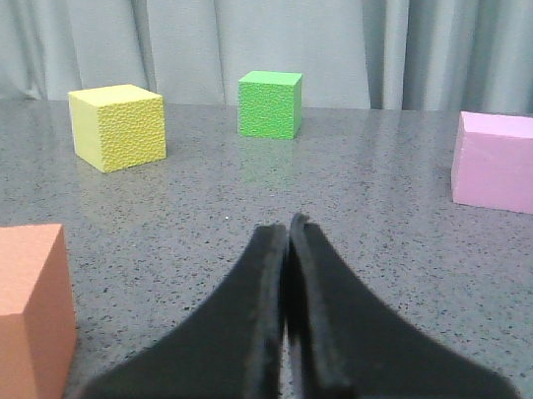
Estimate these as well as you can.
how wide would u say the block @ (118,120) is approx. 0.082 meters
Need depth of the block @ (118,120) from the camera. approx. 0.411 meters
